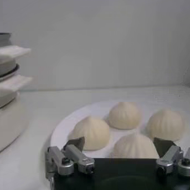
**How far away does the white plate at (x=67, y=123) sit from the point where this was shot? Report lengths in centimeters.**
44.1 centimeters

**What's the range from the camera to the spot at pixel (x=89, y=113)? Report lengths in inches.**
19.0 inches

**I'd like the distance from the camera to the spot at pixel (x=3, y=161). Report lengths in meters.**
0.358 meters

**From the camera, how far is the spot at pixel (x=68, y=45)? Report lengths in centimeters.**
64.8 centimeters

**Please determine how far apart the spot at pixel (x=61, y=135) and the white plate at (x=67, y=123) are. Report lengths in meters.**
0.043 meters

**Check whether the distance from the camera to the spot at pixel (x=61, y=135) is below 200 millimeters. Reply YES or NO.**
NO

